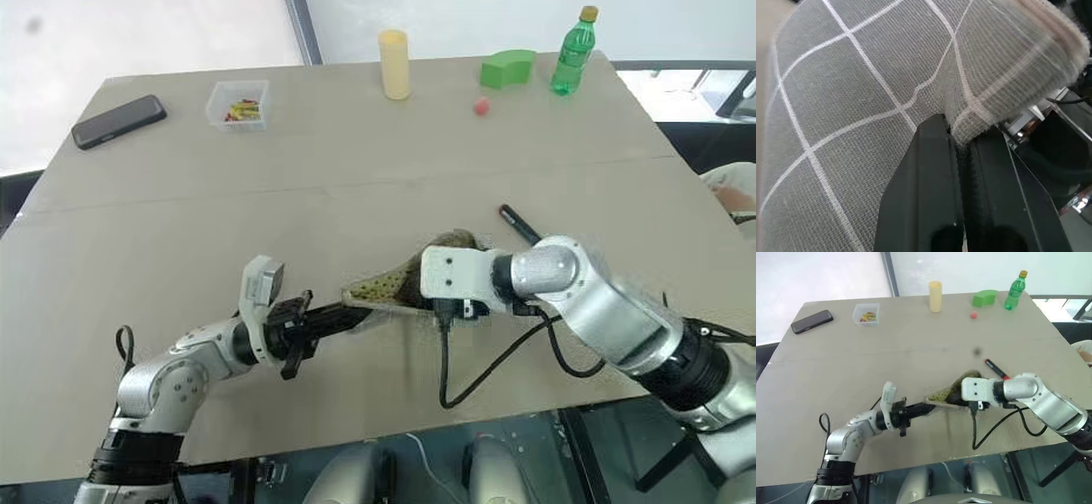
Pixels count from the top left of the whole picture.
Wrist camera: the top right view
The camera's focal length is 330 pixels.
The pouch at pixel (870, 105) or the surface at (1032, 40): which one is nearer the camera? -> surface at (1032, 40)
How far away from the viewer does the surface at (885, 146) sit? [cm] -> 10.9
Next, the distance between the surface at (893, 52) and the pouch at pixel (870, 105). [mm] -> 23
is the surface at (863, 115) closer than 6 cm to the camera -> No
